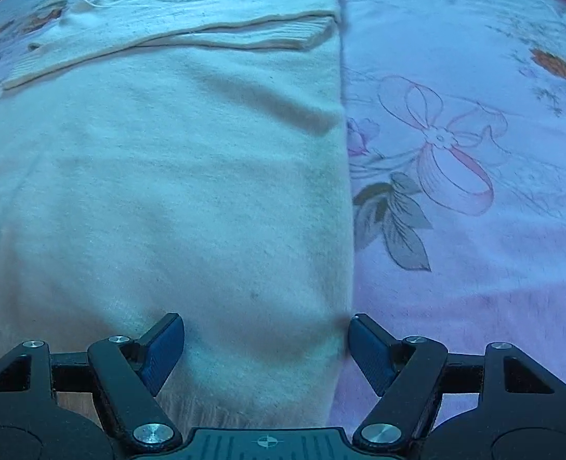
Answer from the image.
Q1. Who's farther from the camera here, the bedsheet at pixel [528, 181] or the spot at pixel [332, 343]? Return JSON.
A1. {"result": "bedsheet at pixel [528, 181]"}

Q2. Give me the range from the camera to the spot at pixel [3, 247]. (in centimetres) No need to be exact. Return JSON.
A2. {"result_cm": 18}

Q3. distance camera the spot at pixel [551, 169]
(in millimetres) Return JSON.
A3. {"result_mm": 206}

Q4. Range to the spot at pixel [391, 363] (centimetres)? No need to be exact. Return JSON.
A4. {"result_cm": 10}

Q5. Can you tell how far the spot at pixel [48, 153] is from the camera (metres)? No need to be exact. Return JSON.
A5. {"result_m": 0.23}

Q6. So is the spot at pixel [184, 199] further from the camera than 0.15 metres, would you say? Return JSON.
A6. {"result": true}

